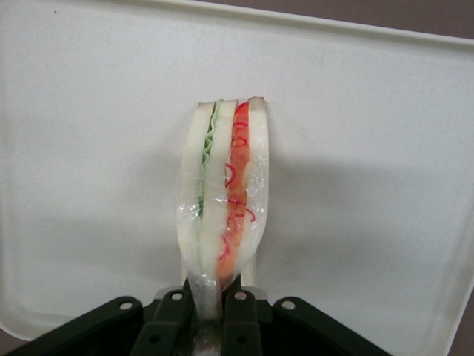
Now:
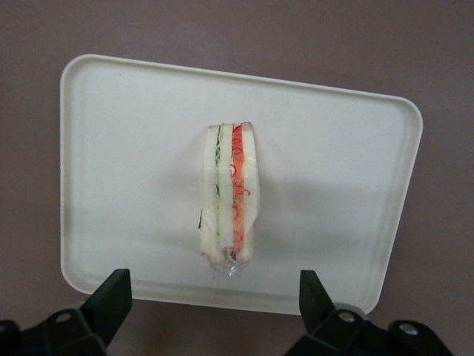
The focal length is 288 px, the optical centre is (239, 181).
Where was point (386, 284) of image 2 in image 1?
[457, 330]
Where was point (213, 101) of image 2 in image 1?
[204, 57]
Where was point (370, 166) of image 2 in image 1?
[447, 159]
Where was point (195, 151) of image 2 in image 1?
[178, 136]
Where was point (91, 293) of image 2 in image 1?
[35, 337]
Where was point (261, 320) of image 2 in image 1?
out of view
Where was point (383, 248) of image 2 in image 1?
[457, 280]
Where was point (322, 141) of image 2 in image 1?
[374, 120]
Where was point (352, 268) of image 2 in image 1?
[409, 307]
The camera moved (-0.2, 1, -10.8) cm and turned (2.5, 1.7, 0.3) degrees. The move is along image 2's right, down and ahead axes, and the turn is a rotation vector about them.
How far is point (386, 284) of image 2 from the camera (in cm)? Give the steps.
Match in image 1: (457, 330)
Lens distortion: small
With the camera's turn undone = (457, 330) rotated by (-2.5, -1.7, -0.3) degrees = (450, 342)
Disparity in x = 450 − 386 = 64 px
Pixels from centre = 450 − 239 = 211 px
Depth = (focal length × move right − pixels from centre × move ahead) / disparity = (288 × (-0.2) − 211 × (-10.8)) / 64 = (-57.6 − (-2278.8)) / 64 = 2221.2 / 64 = 34.7 cm
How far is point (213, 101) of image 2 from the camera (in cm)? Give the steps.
Match in image 1: (204, 57)
Lens distortion: small
With the camera's turn undone = (204, 57) rotated by (-2.5, -1.7, -0.3) degrees = (195, 71)
Disparity in y = 71 − 101 = -30 px
Pixels from centre = 71 − 181 = -110 px
Depth = (focal length × move down − pixels from centre × move ahead) / disparity = (288 × 1 − (-110) × (-10.8)) / (-30) = (288 − 1188) / (-30) = -900 / (-30) = 30.0 cm
